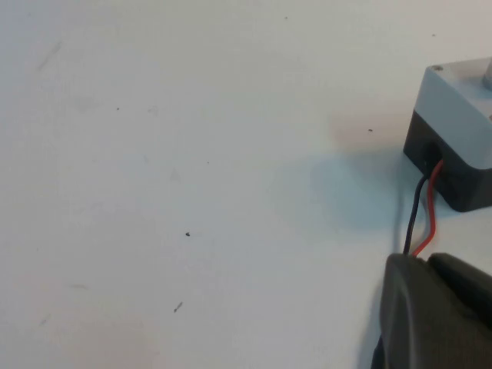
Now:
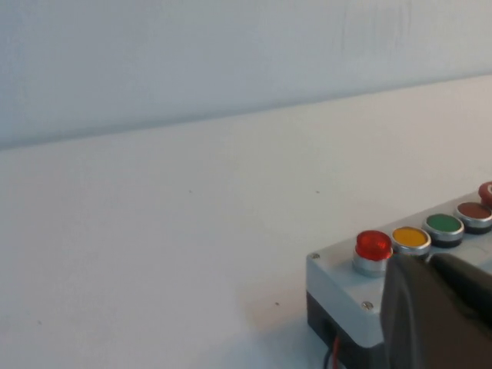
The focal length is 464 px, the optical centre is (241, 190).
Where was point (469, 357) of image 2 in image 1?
on the gripper
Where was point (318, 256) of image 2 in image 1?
[441, 69]
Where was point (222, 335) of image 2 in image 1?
[307, 148]
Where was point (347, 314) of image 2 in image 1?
[465, 131]
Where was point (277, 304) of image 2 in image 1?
[370, 130]
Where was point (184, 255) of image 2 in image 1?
[272, 73]
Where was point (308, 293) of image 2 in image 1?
[415, 113]
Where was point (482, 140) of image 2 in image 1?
out of view
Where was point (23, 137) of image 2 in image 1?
out of view
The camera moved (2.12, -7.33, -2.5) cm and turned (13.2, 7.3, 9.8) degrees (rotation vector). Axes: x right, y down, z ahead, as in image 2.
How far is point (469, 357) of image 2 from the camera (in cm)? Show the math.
In image 1: it moves with the camera, so can't triangulate
Estimated depth ≈ 7.4 cm
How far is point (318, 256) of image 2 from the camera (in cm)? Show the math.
In image 1: (441, 69)
Lens distortion: small
Without the rotation = (441, 69) rotated by (-13.2, -7.3, -9.8) degrees = (356, 156)
Shift in y = 156 - 256 = -100 px
Pixels from centre = 156 - 190 = -34 px
Depth = (focal length * move down - pixels from centre * move ahead) / shift = (464 * (-7.33) - (-34) * (-2.5)) / (-100) = (-3401.12 - 85) / (-100) = -3486.12 / (-100) = 34.9 cm
